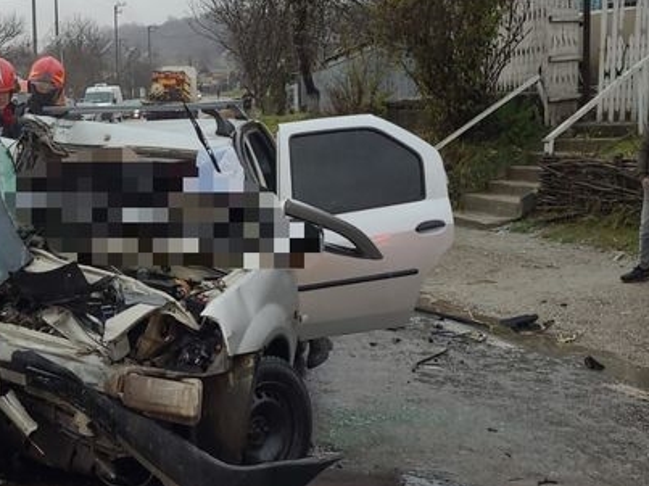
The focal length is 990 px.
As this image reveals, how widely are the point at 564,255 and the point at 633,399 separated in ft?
14.3

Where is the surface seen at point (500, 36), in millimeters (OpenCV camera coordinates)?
(2386, -2855, 14328)

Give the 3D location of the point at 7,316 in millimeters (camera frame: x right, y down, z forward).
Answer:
(-1304, 300, 3953)

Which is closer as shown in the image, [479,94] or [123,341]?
[123,341]

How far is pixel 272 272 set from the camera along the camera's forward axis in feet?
15.1

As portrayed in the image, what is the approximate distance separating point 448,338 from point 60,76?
419cm

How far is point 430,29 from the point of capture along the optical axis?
13.7m

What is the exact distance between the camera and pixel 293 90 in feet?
82.9

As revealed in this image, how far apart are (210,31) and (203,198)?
82.3 feet

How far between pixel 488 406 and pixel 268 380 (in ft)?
7.17

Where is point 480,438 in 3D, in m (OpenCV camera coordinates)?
(0.85, 1.08, 5.60)

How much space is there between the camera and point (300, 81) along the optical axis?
80.1ft

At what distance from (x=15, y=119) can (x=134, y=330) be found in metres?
4.80

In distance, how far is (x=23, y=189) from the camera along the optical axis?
424 centimetres

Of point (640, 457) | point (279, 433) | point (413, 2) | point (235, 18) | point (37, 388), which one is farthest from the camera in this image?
point (235, 18)

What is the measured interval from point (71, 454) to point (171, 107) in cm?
236

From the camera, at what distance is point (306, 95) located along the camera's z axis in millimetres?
23505

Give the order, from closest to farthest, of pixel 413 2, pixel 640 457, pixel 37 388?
pixel 37 388 < pixel 640 457 < pixel 413 2

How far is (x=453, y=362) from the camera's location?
23.8 ft

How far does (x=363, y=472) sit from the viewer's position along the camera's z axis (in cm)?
497

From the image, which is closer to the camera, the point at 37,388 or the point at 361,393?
the point at 37,388

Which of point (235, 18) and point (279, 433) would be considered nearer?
point (279, 433)

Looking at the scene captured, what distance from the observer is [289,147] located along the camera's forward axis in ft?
20.3
